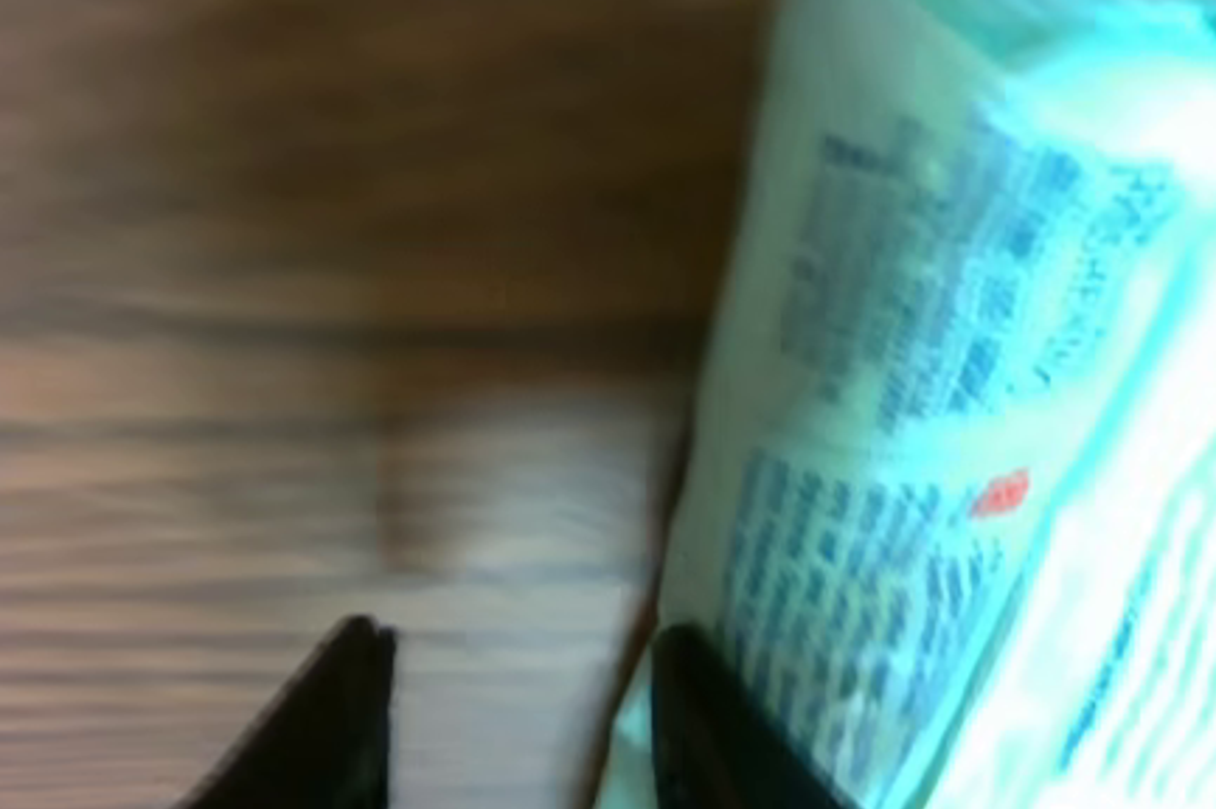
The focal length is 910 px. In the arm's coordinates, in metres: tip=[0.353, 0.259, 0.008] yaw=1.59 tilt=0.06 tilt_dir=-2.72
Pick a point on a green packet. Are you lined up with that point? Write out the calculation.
Green packet: at (1082, 167)
Where the gripper would land: (550, 581)
Offset right in the image ≈ 0.048 m
Offset up in the image ≈ 0.051 m
Image right, in the arm's axes = (cos(yaw), sin(yaw)) = (cos(1.59), sin(1.59)) = (-0.019, 1.000)
Image up, in the arm's axes = (-sin(yaw), cos(yaw)) = (-1.000, -0.019)
Move = offset right * image right + offset up * image up = 0.048 * (-0.019, 1.000) + 0.051 * (-1.000, -0.019) = (-0.052, 0.047) m
Goal = tip + move = (0.353, 0.259) + (-0.052, 0.047) = (0.301, 0.306) m
Length of the move = sqrt((-0.052)^2 + 0.047^2) = 0.070 m
Lined up (within 0.02 m)? 0.070 >= 0.02, so no
